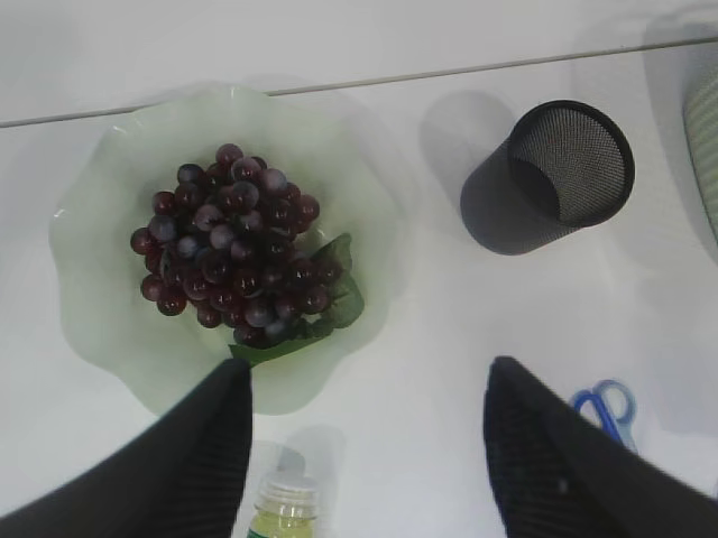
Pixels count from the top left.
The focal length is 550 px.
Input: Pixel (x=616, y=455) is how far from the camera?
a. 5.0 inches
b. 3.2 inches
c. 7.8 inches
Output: b
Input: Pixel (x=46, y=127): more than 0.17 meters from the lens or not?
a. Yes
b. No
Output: a
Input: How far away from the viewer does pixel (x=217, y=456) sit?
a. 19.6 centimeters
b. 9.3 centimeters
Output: b
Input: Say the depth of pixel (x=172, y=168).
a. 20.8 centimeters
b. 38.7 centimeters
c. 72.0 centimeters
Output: b
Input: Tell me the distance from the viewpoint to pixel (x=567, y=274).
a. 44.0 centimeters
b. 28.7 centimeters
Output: a
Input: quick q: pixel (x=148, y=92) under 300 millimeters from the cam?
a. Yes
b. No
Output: b
